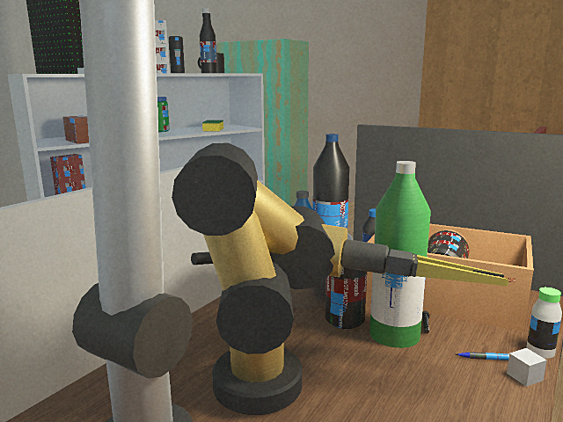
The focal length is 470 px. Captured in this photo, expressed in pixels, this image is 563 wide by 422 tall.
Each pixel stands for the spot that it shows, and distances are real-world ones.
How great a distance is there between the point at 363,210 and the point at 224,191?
40.60 inches

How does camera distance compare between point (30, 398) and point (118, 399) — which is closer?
point (118, 399)

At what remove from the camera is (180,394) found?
68.9 centimetres

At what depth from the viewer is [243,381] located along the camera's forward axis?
0.660m

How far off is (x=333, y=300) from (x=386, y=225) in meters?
0.183

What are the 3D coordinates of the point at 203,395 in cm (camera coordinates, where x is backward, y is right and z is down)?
(-68.7, -11.3, 26.8)

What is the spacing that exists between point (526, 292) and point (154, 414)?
2.143 feet

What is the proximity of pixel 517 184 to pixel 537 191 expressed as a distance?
0.170 ft

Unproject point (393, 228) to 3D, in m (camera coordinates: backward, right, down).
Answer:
(-0.751, 0.178, 0.027)

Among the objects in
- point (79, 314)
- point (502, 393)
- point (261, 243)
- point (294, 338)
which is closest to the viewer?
point (79, 314)

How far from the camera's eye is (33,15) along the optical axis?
1827 mm

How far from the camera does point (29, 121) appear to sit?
1.424m

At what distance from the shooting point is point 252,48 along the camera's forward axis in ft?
8.635

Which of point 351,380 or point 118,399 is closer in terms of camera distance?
point 118,399

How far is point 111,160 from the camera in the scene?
1.500ft

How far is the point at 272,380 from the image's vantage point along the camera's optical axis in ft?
2.176

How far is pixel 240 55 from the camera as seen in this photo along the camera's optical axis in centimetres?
268.5
